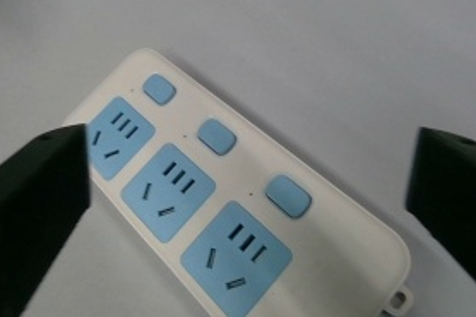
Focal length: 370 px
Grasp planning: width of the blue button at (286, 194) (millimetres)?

11 mm

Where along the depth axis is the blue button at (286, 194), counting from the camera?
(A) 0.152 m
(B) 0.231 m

A

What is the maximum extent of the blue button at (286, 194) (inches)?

0.7 in

